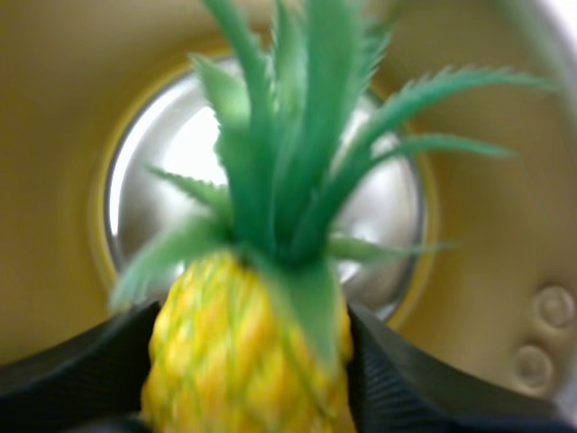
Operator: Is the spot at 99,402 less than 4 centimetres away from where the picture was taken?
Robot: no
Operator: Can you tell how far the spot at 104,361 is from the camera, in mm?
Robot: roughly 83 millimetres
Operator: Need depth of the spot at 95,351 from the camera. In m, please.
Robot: roughly 0.080 metres
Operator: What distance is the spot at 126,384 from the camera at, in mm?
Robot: roughly 92 millimetres
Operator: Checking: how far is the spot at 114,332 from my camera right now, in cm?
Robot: roughly 8.9 centimetres
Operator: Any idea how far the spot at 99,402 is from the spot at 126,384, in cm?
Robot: roughly 1.1 centimetres
